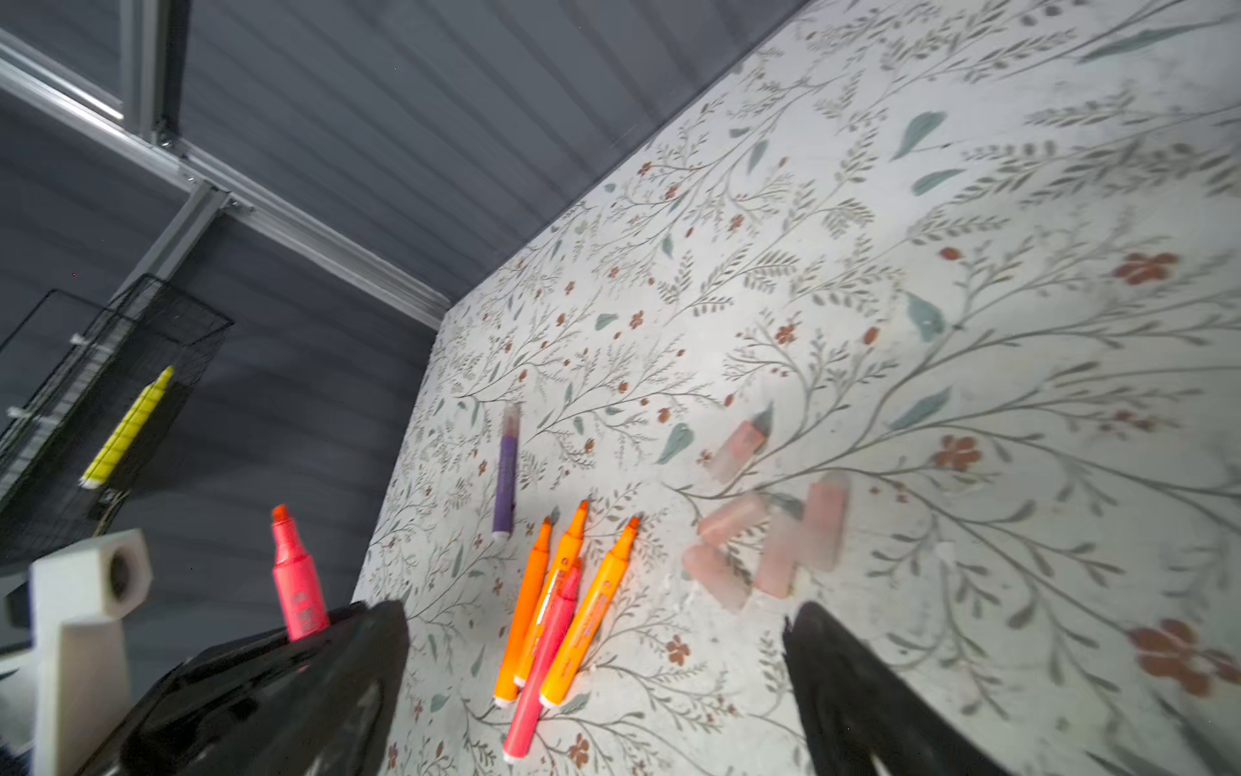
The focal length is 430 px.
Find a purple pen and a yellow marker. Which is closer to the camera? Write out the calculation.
Purple pen: at (506, 473), depth ≈ 42.0 cm
Yellow marker: at (575, 645), depth ≈ 27.4 cm
Depths: 27.4 < 42.0
Closer to the camera: yellow marker
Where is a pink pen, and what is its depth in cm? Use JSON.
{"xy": [566, 596], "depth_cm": 29.8}
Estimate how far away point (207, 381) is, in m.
0.60
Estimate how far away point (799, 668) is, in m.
0.09
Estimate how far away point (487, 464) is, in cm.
47.9
